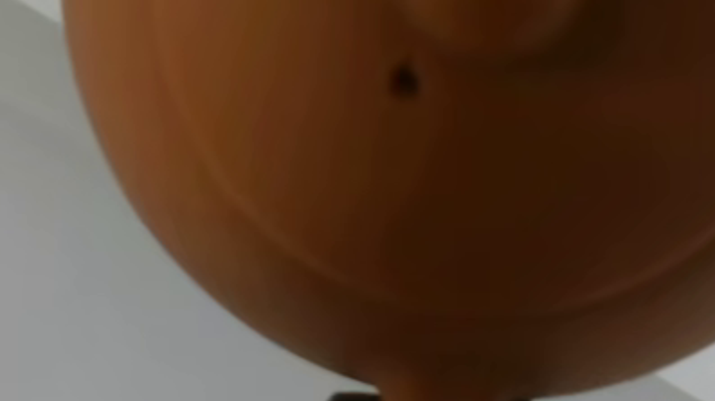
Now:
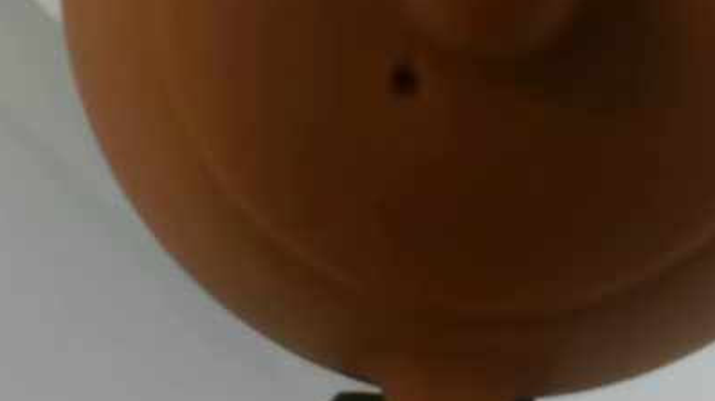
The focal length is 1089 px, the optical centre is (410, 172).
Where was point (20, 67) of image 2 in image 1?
hidden
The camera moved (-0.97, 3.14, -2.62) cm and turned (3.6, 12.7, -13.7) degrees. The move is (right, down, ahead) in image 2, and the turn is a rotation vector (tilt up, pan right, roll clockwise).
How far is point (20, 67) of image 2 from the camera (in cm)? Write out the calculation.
In image 1: hidden, so can't triangulate
Estimated depth ≈ 35.8 cm
